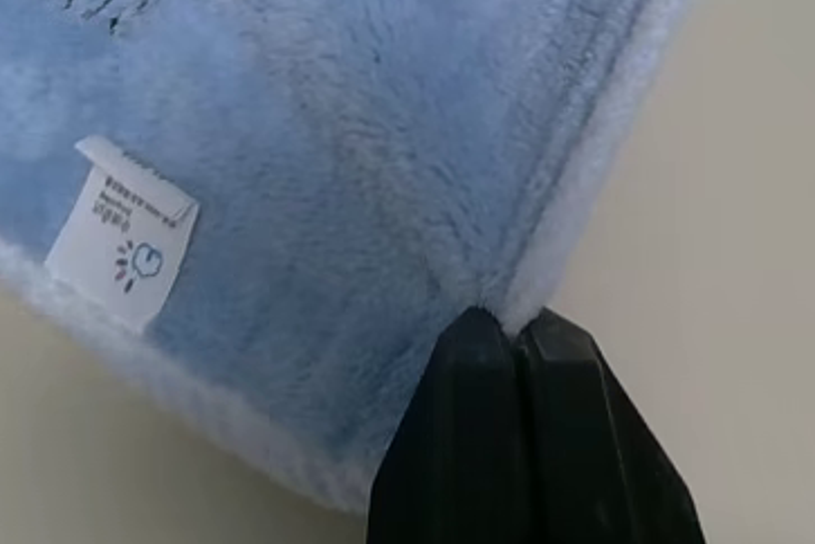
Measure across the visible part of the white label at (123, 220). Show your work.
Actual span ≈ 2.1 cm
Opposite edges: (77, 293), (154, 174)
Span in the image = √((154 − 77)² + (293 − 174)²) = 142 px
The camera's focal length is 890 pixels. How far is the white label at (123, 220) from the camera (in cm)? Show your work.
Depth = focal length × actual span ÷ span in the image = 890 × 2.1 ÷ 142 = 13.2 cm
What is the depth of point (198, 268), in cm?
13.0
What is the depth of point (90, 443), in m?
0.148
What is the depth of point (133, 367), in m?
0.131
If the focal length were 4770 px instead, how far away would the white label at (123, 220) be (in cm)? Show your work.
Depth = focal length × actual span ÷ span in the image = 4770 × 2.1 ÷ 142 = 70.5 cm
